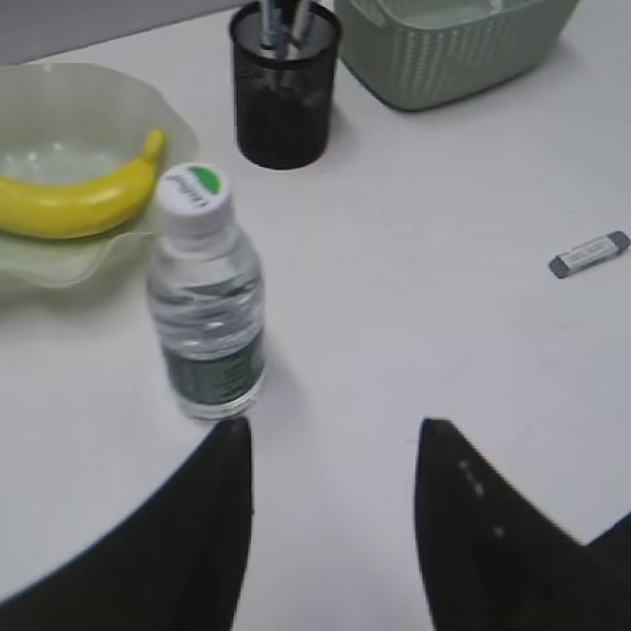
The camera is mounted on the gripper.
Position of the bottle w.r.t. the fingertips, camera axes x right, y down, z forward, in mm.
(-53, -40, 169)
